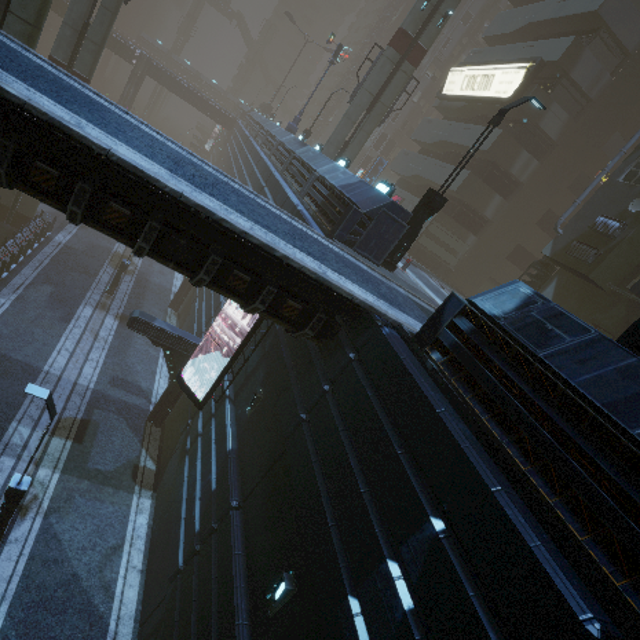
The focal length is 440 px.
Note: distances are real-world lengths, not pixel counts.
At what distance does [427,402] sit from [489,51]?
123 feet

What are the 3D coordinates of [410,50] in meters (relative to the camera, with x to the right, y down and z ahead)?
(5.19, -15.77, 26.68)

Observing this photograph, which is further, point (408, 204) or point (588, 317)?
point (408, 204)

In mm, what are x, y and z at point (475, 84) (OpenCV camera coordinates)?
(11264, -17286, 33912)

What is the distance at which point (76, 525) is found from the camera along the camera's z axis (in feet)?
45.7

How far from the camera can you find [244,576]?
941 cm

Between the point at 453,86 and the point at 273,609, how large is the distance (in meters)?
39.2

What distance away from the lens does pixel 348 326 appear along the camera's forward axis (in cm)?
1015

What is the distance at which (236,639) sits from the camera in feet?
27.1

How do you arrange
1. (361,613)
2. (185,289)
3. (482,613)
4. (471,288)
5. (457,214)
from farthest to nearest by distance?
(471,288), (457,214), (185,289), (361,613), (482,613)

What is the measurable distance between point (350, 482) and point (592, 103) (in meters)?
32.3

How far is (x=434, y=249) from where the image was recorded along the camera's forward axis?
32.4 meters

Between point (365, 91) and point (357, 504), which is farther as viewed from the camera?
point (365, 91)

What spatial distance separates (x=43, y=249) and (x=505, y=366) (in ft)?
93.4

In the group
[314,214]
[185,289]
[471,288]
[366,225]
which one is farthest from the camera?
[471,288]

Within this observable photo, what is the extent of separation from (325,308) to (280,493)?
14.3ft

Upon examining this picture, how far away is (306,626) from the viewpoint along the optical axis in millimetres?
7265

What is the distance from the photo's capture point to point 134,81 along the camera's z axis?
55.1 m

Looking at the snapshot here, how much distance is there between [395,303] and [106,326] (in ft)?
62.1

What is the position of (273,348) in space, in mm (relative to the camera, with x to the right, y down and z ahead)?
(-1454, 877, 13197)

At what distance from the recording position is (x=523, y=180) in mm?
31386

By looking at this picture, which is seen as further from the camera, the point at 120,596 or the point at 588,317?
the point at 588,317

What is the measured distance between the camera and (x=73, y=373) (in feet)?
63.6
